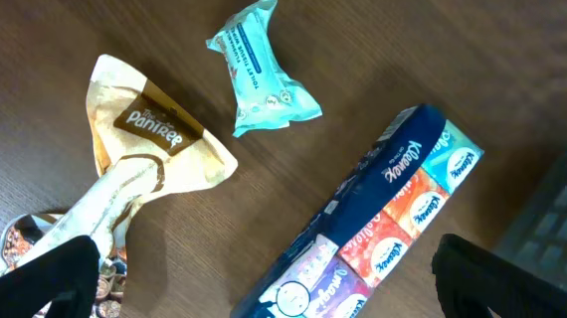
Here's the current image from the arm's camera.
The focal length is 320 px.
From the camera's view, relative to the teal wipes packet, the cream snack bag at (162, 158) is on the left.
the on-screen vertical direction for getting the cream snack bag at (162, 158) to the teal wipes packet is up
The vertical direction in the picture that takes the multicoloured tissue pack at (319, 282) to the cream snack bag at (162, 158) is up.
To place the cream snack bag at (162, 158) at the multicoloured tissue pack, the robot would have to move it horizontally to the right in the image.
